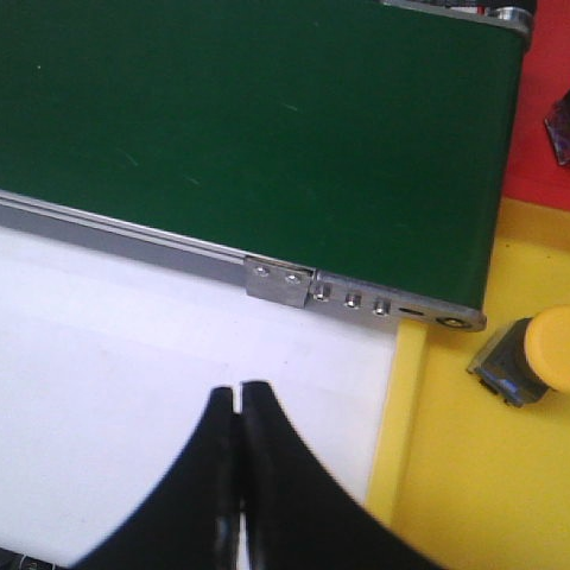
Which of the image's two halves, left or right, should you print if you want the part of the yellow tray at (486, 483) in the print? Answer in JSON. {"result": "right"}
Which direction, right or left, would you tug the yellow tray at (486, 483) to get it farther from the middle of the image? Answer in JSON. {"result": "right"}
